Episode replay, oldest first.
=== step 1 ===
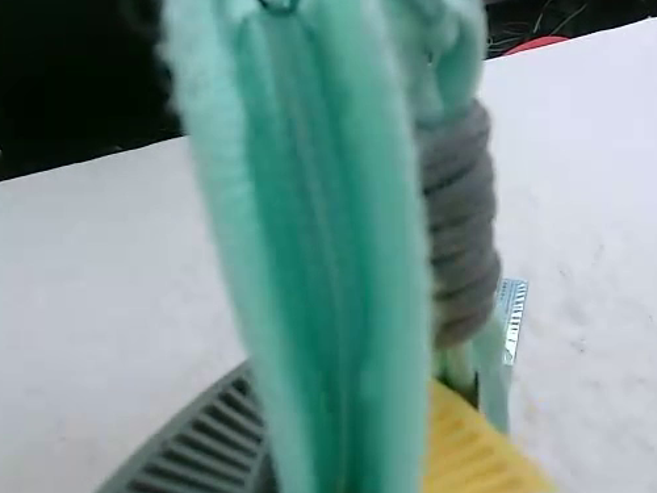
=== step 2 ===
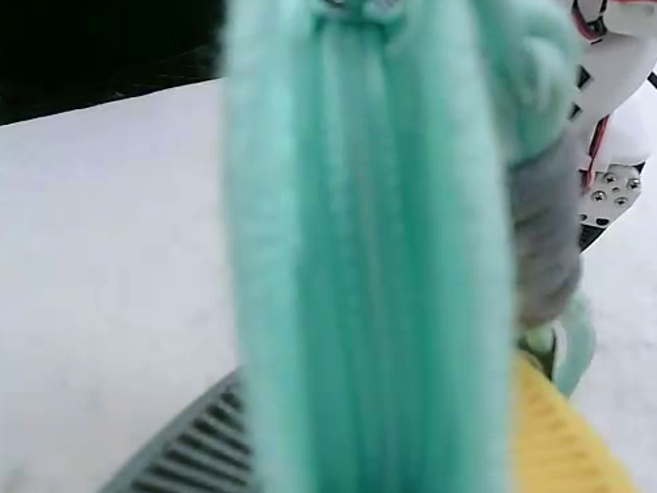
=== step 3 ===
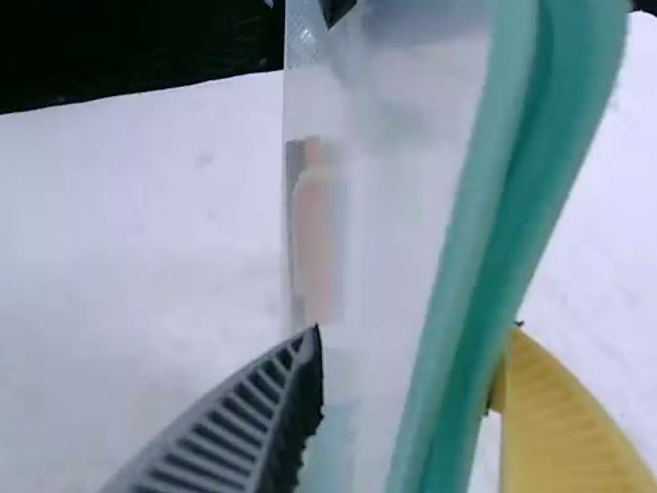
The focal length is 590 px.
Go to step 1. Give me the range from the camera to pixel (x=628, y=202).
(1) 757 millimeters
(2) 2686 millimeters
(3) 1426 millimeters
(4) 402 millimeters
(4) 402 millimeters
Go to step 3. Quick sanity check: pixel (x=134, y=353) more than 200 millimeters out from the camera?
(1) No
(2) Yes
(2) Yes
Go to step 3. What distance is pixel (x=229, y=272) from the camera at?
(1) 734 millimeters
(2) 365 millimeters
(2) 365 millimeters
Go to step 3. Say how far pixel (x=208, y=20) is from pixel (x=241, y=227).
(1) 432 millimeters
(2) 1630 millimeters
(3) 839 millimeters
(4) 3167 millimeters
(1) 432 millimeters
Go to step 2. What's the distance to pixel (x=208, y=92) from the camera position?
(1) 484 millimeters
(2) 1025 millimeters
(1) 484 millimeters
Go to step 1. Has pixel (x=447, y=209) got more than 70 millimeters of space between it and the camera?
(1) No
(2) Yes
(2) Yes
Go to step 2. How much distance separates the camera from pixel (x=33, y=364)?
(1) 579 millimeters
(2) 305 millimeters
(2) 305 millimeters
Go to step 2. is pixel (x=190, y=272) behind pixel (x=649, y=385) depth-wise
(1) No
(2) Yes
(2) Yes
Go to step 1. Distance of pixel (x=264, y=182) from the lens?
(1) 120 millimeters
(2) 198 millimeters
(1) 120 millimeters
